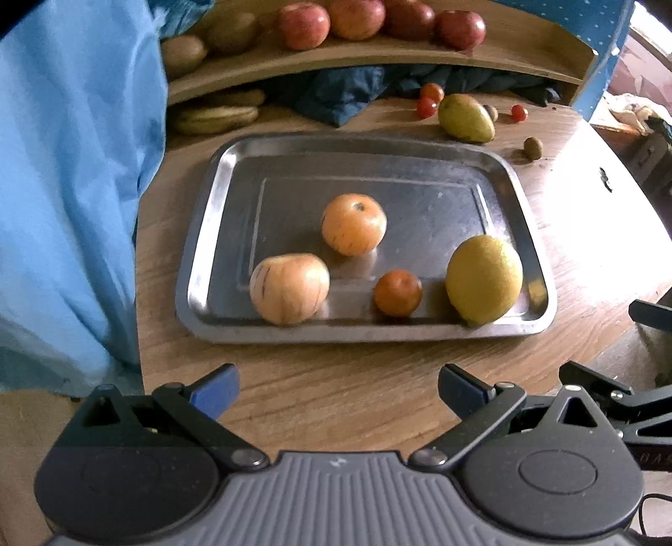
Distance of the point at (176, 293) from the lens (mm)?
Its depth is about 215 mm.

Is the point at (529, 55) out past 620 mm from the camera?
No.

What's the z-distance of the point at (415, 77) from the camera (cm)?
About 32.1 cm.

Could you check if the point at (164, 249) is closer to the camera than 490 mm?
Yes.

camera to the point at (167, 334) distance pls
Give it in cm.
Around 21.6 cm.

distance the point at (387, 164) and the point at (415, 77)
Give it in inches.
Approximately 6.3 in.

